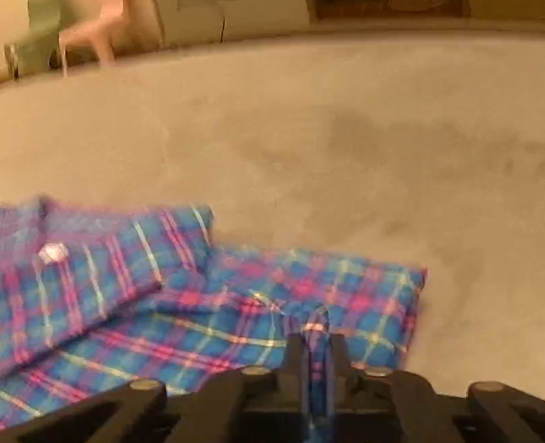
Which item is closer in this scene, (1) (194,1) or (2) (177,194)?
(2) (177,194)

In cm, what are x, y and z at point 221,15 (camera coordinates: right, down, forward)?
(-18.6, -71.2, 166.5)

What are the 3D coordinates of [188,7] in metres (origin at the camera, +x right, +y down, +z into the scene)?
(-0.306, -0.759, 1.683)

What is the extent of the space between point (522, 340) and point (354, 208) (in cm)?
13.7

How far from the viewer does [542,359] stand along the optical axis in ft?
0.65

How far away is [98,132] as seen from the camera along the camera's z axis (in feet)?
1.70

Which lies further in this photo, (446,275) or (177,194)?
(177,194)

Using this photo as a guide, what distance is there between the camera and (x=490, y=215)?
0.28 metres

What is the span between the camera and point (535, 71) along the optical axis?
40.8 cm

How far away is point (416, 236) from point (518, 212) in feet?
0.21

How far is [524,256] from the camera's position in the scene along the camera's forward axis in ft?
0.81

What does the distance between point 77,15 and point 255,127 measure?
91.23 inches

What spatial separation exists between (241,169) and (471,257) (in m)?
0.19

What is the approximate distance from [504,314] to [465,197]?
95 mm

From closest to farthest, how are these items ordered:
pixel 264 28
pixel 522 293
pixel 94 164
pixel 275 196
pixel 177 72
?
pixel 522 293 < pixel 275 196 < pixel 94 164 < pixel 177 72 < pixel 264 28

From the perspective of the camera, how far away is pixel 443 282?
0.815 ft

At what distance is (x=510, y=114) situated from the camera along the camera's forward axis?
36.1cm

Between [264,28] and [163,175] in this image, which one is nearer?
[163,175]

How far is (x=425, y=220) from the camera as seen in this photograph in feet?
0.95

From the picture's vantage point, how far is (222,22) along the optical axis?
1.68 metres

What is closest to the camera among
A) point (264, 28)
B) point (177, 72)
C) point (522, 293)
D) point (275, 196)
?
point (522, 293)

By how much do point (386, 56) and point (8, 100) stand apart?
60.7 centimetres

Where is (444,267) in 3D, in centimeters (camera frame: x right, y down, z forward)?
(9.0, 2.4, 25.7)
